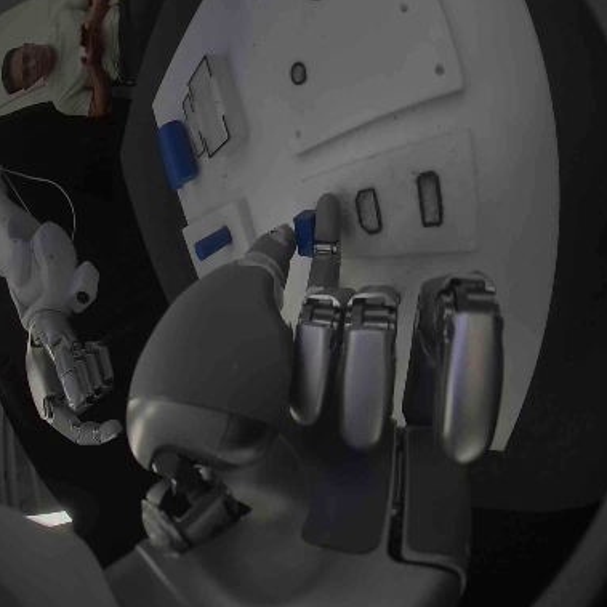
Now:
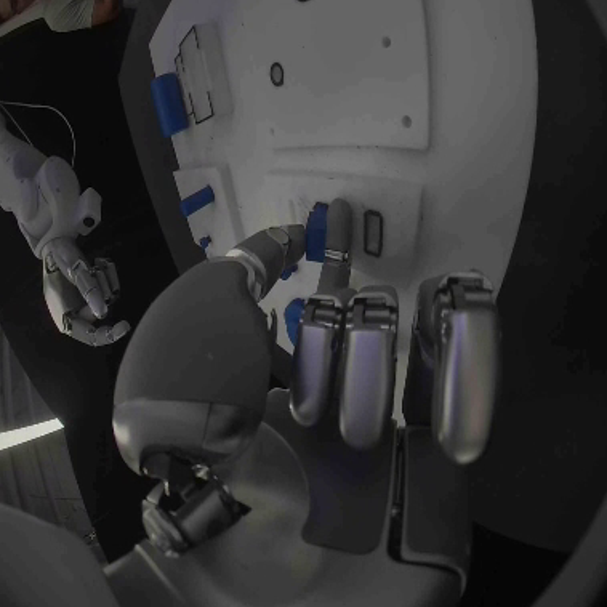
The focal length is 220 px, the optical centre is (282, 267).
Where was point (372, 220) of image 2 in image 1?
[426, 184]
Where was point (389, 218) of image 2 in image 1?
[445, 173]
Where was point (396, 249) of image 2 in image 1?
[456, 206]
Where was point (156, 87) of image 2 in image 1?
[163, 135]
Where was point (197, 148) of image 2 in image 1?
[208, 193]
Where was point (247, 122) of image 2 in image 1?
[266, 141]
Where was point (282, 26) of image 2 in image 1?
[300, 26]
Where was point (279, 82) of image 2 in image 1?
[301, 80]
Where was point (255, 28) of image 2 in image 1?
[270, 38]
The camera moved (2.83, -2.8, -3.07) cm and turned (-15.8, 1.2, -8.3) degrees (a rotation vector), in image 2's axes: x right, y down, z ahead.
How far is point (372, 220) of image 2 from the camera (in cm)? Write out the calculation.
Match in image 1: (426, 184)
Lens distortion: too large to triangulate
Depth: about 11.9 cm
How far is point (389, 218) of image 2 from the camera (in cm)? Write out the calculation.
Match in image 1: (445, 173)
Lens distortion: too large to triangulate
Depth: about 11.0 cm
